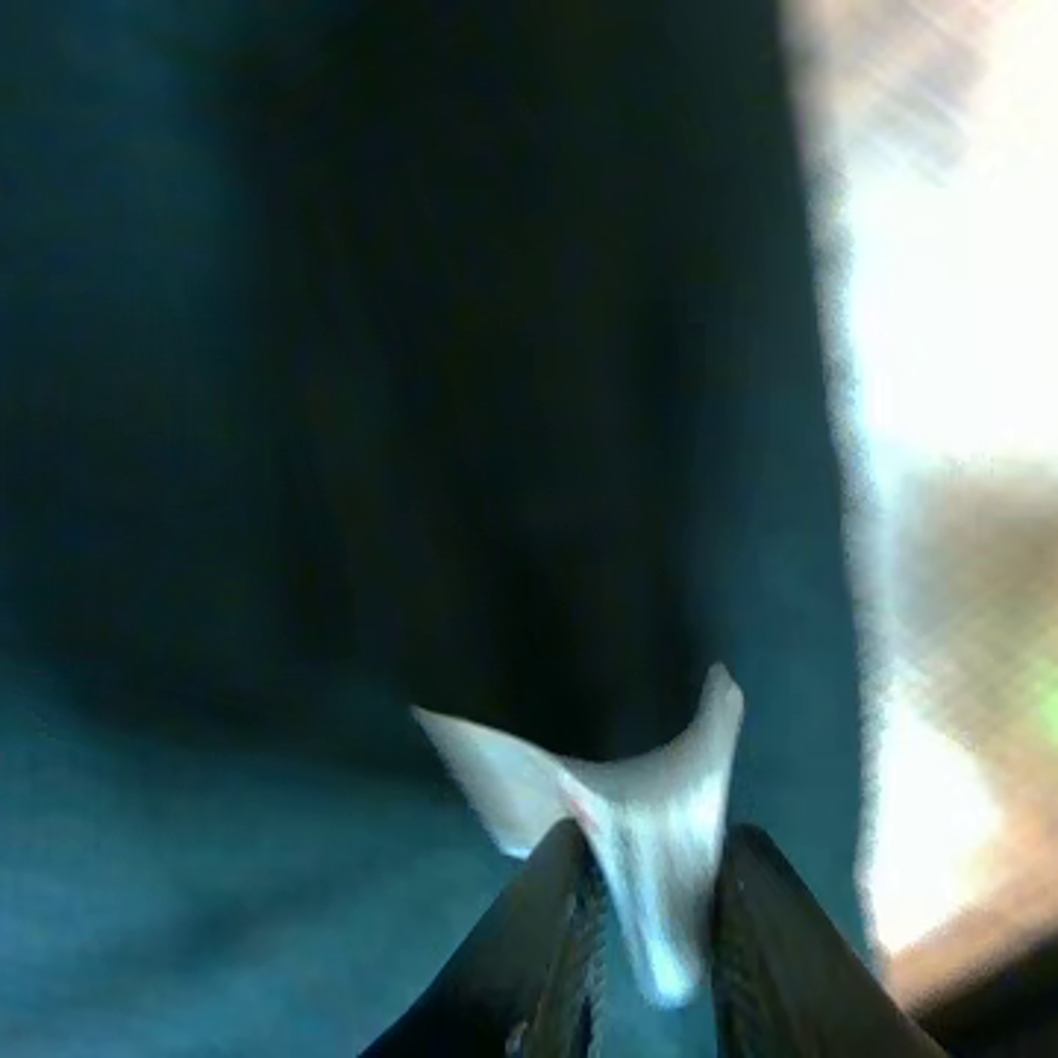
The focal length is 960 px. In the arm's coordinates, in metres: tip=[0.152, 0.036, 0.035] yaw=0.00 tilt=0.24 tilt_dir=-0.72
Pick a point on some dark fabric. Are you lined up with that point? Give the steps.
Dark fabric: at (107, 839)
Where the gripper would land: (598, 599)
Offset right in the image ≈ -0.074 m
Offset up in the image ≈ -0.034 m
Image right, in the arm's axes = (cos(yaw), sin(yaw)) = (cos(0.00), sin(0.00)) = (1.000, 0.000)
Image up, in the arm's axes = (-sin(yaw), cos(yaw)) = (0.000, 1.000)
Move = offset right × image right + offset up × image up = -0.074 × (1.000, 0.000) + (-0.034) × (0.000, 1.000) = (-0.074, -0.034) m
New position = tip + move = (0.152, 0.036) + (-0.074, -0.034) = (0.078, 0.002) m
Distance to move = √((-0.074)² + (-0.034)²) = 0.081 m
Lined up (within 0.02 m)? 0.081 ≥ 0.02, so no
